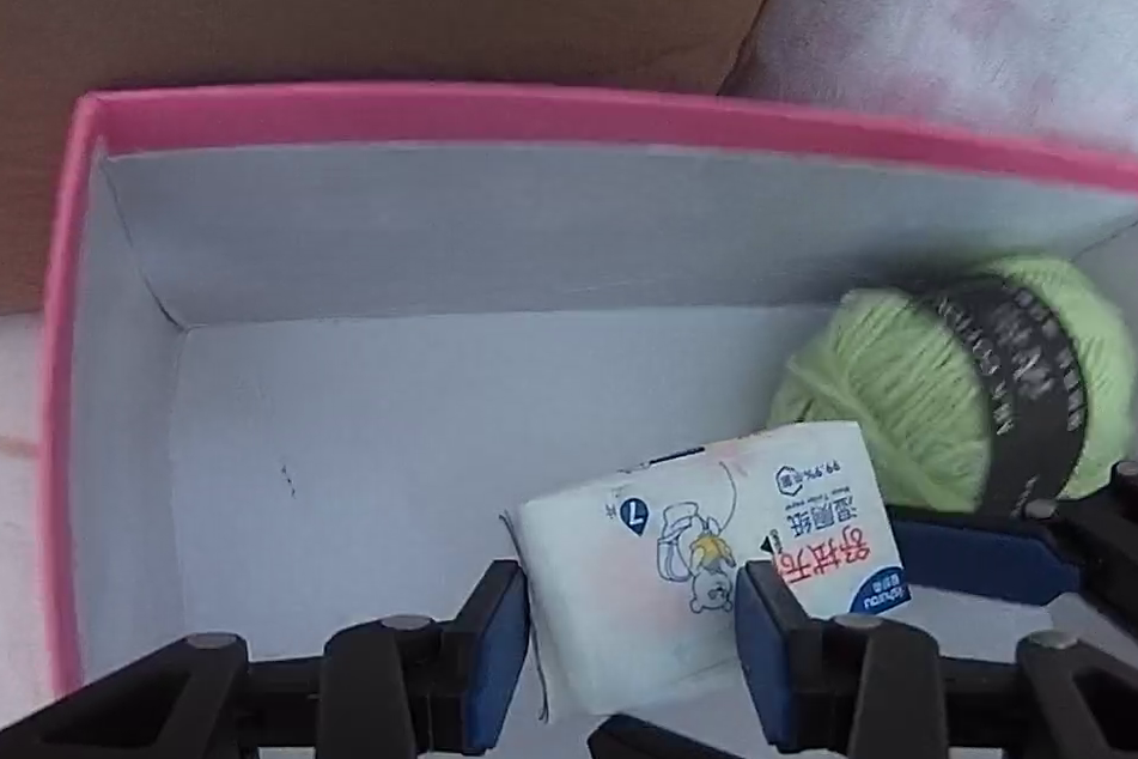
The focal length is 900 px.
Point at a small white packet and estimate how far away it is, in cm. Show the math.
Location: (634, 557)
Edge pixels: (672, 457), (737, 680)
Apparent span = √((737 − 672)² + (680 − 457)²) = 232 px
Actual span ≈ 4.3 cm
Distance = focal length × actual span / apparent span = 900 × 4.3 / 232 = 16.7 cm
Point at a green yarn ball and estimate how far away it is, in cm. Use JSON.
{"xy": [888, 368], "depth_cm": 21.3}
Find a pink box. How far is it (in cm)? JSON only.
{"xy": [342, 325], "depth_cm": 23.4}
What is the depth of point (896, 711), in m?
0.080
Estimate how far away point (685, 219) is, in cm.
20.3
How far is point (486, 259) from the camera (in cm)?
21.0
